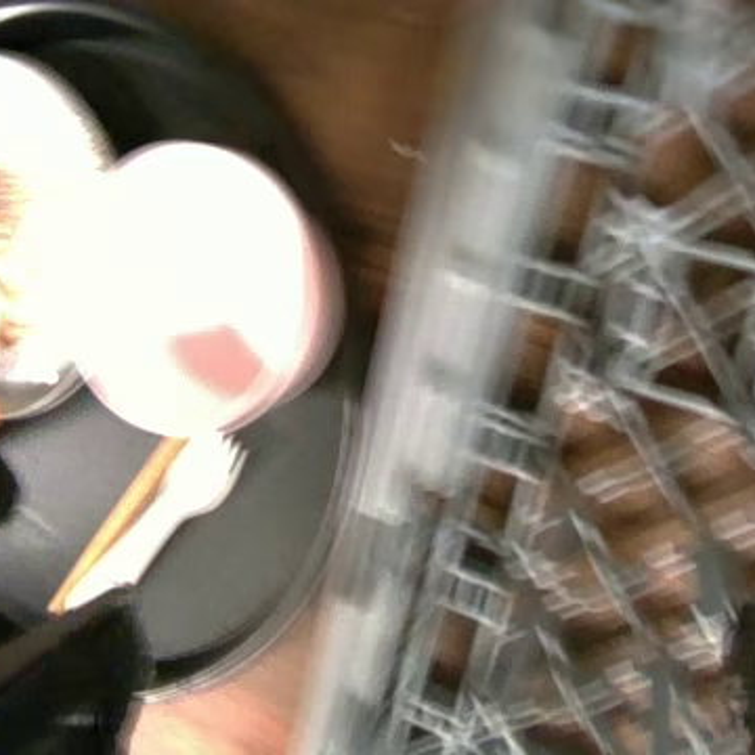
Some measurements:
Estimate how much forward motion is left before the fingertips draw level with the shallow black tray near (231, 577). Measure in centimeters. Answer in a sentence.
Looking down the gripper's axis, the fingertips are behind the shallow black tray near (231, 577) by 20 centimeters.
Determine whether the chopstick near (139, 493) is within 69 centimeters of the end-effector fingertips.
Yep.
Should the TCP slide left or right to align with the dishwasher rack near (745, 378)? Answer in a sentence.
Measured against the claw, the dishwasher rack near (745, 378) lies right.
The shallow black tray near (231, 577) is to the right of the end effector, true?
Nope.
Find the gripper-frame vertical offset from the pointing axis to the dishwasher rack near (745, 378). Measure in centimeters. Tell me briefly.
Shift 3 centimeters down.
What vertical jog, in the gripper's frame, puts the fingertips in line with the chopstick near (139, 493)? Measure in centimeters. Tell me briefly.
Shift 13 centimeters down.
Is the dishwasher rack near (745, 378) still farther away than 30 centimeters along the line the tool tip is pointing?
Nope.
